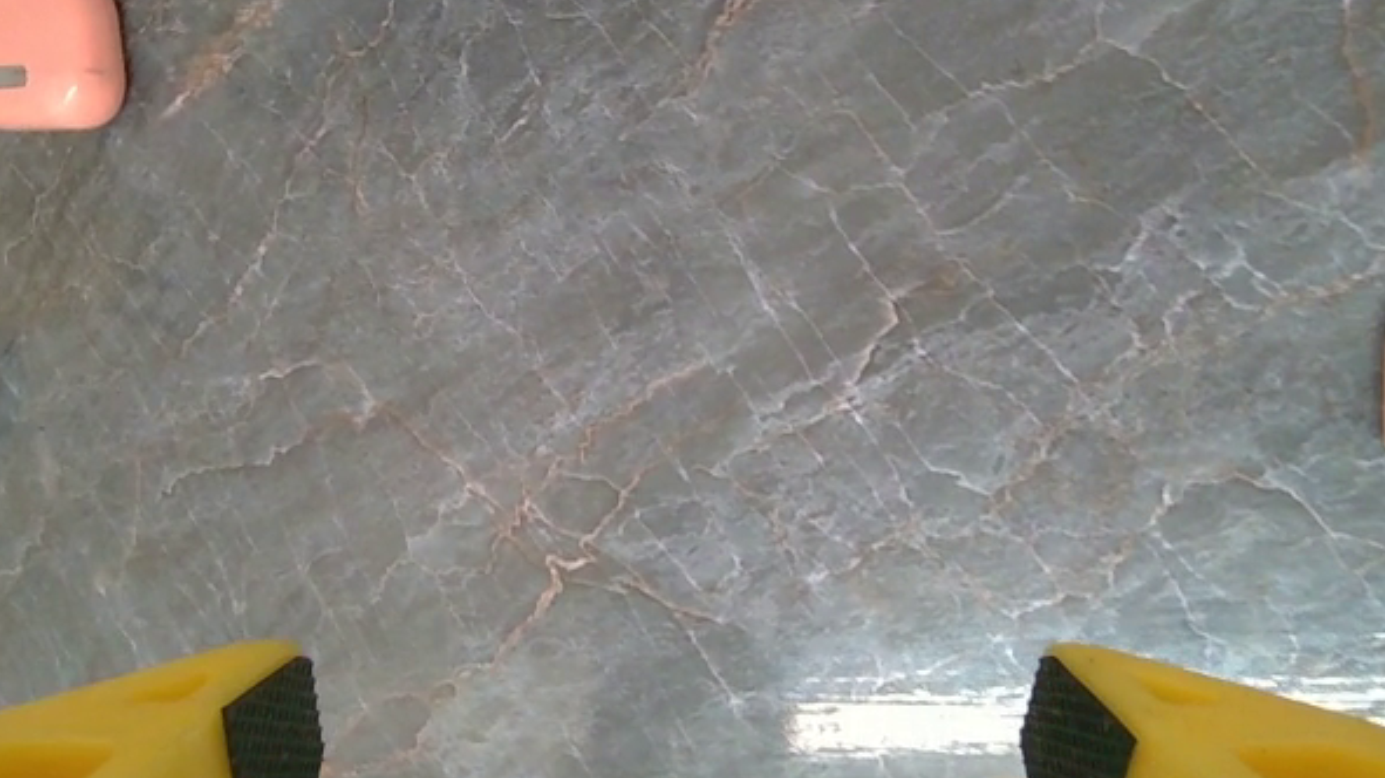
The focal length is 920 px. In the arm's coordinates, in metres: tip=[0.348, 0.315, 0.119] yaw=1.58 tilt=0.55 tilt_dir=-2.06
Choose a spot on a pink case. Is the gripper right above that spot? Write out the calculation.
Pink case: pixel (36, 45)
Spot straight below the gripper: (911, 432)
Gap right in the picture ≈ -0.230 m
Gap up in the picture ≈ 0.082 m
Picture right, in the arm's axes = (cos(yaw), sin(yaw)) = (cos(1.58), sin(1.58)) = (-0.009, 1.000)
Picture up, in the arm's axes = (-sin(yaw), cos(yaw)) = (-1.000, -0.009)
Move = gap right * picture right + gap up * picture up = -0.230 * (-0.009, 1.000) + 0.082 * (-1.000, -0.009) = (-0.080, -0.231) m
Goal = tip + move = (0.348, 0.315) + (-0.080, -0.231) = (0.268, 0.084) m
Distance to move = sqrt((-0.080)^2 + (-0.231)^2) = 0.244 m
Lined up (within 0.02 m)? 0.244 >= 0.02, so no
